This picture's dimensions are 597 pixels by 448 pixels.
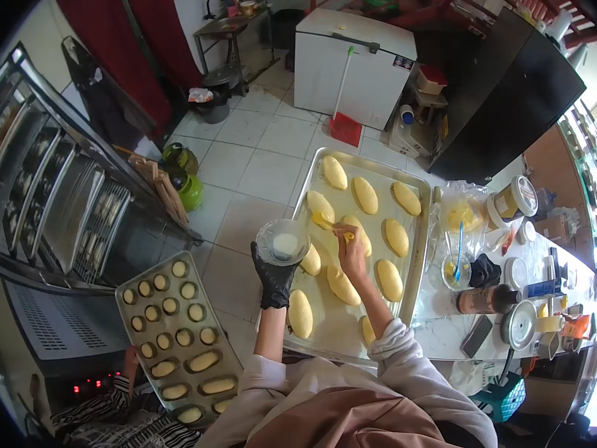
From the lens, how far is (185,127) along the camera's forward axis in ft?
5.46

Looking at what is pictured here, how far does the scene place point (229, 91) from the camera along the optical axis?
5.161 ft

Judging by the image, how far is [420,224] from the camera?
0.65 metres

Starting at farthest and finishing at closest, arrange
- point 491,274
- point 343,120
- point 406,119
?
point 343,120
point 406,119
point 491,274

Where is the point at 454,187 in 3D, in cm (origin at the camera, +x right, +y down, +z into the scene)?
(54.3, -13.2, 66.1)

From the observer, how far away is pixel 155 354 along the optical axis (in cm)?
58.4

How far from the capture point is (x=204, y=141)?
1649 millimetres

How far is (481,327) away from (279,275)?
159.6cm

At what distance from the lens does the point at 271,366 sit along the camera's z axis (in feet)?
1.24

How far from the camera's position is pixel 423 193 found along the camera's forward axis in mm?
669

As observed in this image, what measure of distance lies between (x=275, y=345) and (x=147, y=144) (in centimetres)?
162.1

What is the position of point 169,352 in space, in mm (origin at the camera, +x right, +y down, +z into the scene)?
(-440, 424, 594)

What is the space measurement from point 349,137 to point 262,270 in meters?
1.53

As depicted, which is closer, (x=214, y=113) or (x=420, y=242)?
(x=420, y=242)

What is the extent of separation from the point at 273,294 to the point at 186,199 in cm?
113.8

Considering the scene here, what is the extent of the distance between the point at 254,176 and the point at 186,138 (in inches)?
28.36

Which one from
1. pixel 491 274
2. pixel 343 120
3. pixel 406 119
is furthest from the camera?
pixel 343 120

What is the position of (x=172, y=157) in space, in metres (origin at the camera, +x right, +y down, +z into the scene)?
(-0.918, -0.482, 1.442)

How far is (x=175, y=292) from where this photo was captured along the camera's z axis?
667 mm

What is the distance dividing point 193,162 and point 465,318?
172.5 centimetres

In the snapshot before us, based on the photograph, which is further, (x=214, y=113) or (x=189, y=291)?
(x=214, y=113)

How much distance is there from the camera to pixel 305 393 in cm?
29.4

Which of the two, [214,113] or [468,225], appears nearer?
[468,225]
